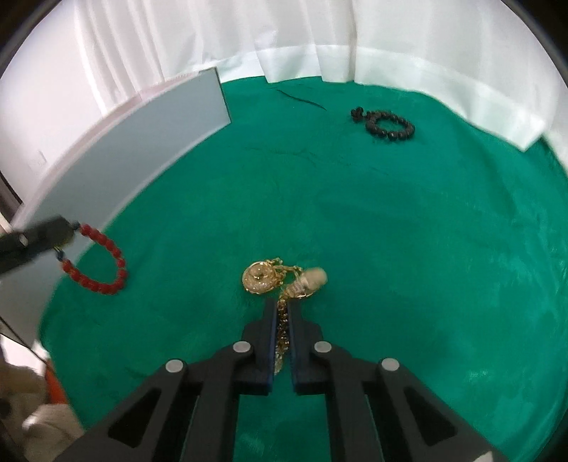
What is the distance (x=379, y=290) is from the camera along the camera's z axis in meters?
0.123

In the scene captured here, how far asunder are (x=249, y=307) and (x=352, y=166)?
154 mm

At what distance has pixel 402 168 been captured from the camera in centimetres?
18.0

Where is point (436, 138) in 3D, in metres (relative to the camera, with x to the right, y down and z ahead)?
(0.195, -0.134, 0.199)

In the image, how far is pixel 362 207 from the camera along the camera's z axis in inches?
6.32

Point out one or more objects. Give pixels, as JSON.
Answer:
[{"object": "curtain hem", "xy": [446, 100]}, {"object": "black bead bracelet", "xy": [387, 124]}, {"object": "red bead bracelet", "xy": [101, 265]}, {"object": "gold chain", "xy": [282, 320]}]

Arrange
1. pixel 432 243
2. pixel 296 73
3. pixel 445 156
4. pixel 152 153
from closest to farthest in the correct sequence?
pixel 432 243
pixel 445 156
pixel 152 153
pixel 296 73

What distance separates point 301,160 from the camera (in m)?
0.205

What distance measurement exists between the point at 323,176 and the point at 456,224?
0.125 m

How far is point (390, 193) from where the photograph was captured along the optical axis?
0.165 metres

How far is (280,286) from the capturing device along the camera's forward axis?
0.131 meters

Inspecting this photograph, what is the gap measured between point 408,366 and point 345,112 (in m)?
0.305

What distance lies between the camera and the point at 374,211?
157 millimetres

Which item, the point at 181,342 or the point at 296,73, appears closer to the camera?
the point at 181,342

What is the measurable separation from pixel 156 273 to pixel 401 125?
1.054ft

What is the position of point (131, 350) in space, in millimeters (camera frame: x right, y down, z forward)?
(-110, 77, 120)

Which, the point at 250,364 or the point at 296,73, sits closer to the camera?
the point at 250,364

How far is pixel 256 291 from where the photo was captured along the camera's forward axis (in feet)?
0.423
